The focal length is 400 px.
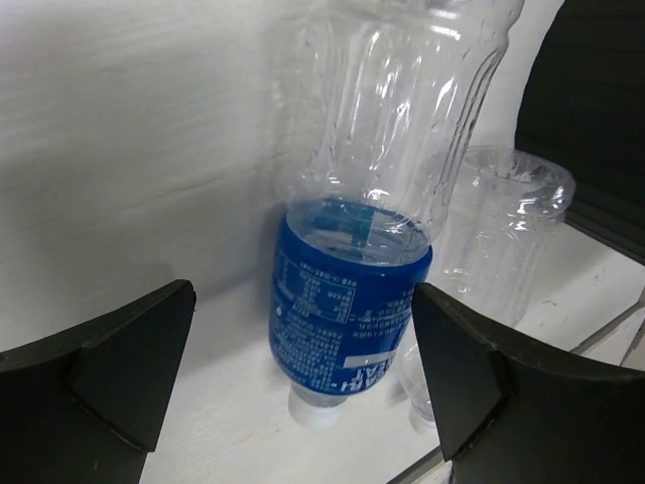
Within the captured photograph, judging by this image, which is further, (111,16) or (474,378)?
(111,16)

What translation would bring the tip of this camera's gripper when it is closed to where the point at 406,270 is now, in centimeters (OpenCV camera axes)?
(3.9, -0.8, -0.3)

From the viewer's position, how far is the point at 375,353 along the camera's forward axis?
6.39 inches

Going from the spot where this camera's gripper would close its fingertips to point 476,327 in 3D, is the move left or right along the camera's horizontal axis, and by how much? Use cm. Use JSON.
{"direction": "right", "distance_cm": 4.5}

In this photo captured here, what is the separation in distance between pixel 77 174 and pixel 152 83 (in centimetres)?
4.0

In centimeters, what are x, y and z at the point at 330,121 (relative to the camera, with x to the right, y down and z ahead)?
(0.7, -5.4, 17.2)

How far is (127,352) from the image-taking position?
101 millimetres

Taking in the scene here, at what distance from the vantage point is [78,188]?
0.135 metres

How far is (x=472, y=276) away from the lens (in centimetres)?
21.1

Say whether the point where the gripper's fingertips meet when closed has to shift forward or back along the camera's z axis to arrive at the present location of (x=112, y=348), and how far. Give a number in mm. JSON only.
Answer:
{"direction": "back", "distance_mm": 55}

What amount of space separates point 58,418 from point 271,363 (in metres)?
0.160

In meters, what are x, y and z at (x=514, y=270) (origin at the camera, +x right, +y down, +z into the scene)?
(0.104, 0.013, 0.204)

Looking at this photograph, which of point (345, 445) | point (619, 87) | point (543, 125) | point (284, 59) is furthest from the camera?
point (345, 445)

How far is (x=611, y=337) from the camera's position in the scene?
565 mm

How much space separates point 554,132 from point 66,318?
256mm

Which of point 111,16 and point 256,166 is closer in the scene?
point 111,16

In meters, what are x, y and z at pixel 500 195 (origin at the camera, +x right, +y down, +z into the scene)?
(0.088, -0.024, 0.187)

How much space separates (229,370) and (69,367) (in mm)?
143

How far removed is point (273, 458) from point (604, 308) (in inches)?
18.03

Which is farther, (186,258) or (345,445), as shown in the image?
(345,445)

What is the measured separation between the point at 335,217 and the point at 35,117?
0.345 feet

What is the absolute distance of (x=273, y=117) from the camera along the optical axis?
0.520 ft

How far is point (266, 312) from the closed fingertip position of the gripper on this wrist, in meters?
0.064

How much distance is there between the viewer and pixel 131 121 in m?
0.133

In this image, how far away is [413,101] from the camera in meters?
0.189

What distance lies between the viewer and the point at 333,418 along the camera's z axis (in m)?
0.206

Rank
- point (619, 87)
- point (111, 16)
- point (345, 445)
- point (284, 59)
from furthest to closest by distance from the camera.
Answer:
point (345, 445) > point (619, 87) > point (284, 59) > point (111, 16)
